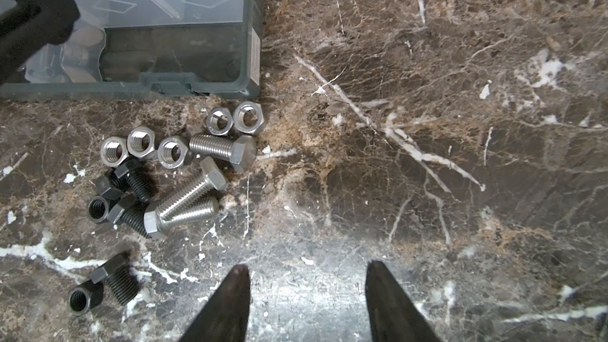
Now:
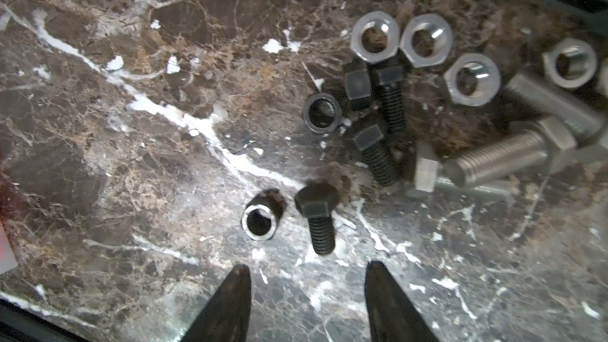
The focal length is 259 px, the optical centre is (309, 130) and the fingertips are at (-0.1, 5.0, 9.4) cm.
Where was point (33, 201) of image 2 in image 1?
out of view
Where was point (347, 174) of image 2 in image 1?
[135, 240]
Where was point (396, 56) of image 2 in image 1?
[128, 157]
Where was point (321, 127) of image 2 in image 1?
[98, 217]
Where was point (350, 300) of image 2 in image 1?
[164, 331]
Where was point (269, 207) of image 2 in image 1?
[82, 287]
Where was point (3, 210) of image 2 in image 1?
out of view
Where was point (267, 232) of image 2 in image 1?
[85, 306]
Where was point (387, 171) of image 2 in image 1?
[141, 228]
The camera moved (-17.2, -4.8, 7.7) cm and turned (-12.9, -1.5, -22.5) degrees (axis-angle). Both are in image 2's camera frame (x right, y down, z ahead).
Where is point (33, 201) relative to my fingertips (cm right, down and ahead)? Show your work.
Match in image 1: out of view, so can't triangulate
Depth ≈ 17.8 cm
Right of the camera ≈ -19.1 cm
Down from the camera ≈ 4.6 cm
Offset = (right, down, depth) − fingertips = (-19.1, 4.6, 17.8) − (-0.1, 5.0, 9.4) = (-19.0, -0.4, 8.4) cm
Would closing now pinch that exact spot? no
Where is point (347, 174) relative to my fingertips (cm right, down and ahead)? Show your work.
Match in image 1: (135, 240)
Lens distortion: small
With the camera's turn undone = (135, 240) rotated by (12.9, 1.5, 22.5) degrees = (135, 109)
Disparity in x = 135 − 347 = -212 px
Pixels from centre = 135 − 309 = -174 px
Depth = (focal length × move right − pixels from centre × move ahead) ÷ disparity = (259 × (-17.2) − (-174) × 7.7) ÷ (-212) = (-4454.8 − (-1339.8)) ÷ (-212) = -3115 ÷ (-212) = 14.7 cm
Right of the camera = (x − centre x) × depth ÷ focal length = (347 − 309) × 14.7 ÷ 259 = 2.2 cm
Down from the camera = (y − centre y) × depth ÷ focal length = (174 − 130) × 14.7 ÷ 259 = 2.5 cm
Offset = (right, down, depth) − fingertips = (2.2, 2.5, 14.7) − (-0.1, 5.0, 9.4) = (2.3, -2.5, 5.3) cm
Would closing now pinch that exact spot? no
